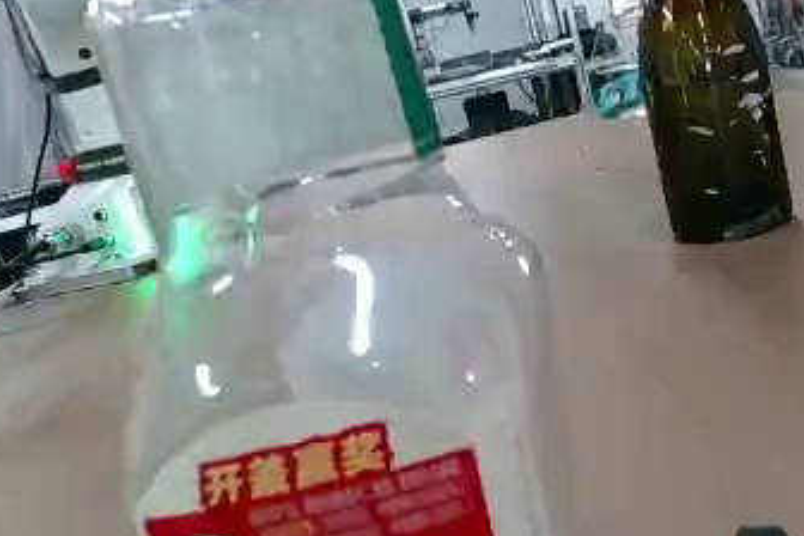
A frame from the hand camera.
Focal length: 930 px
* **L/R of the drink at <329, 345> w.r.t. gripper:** left
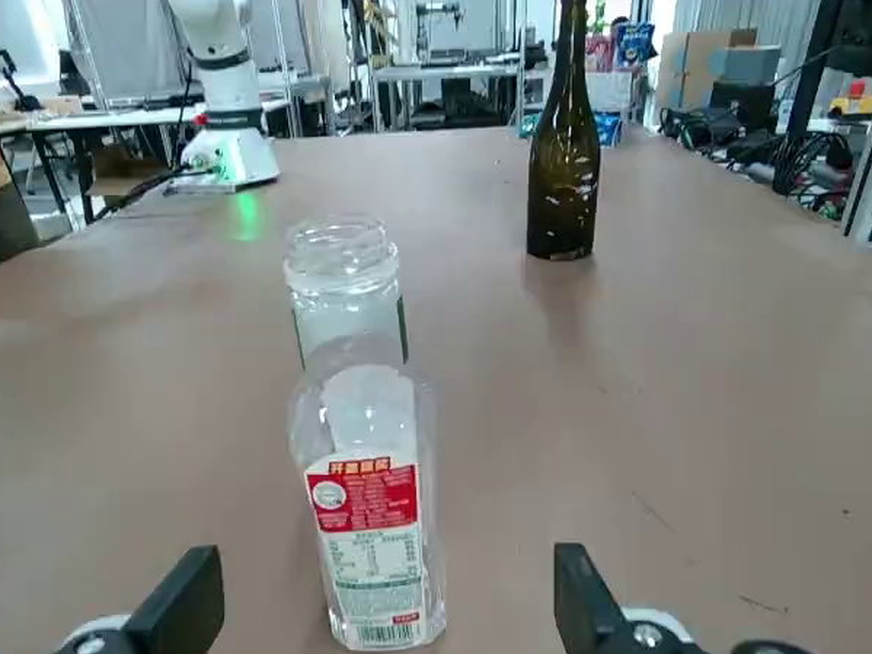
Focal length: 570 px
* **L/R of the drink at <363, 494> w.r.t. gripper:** left
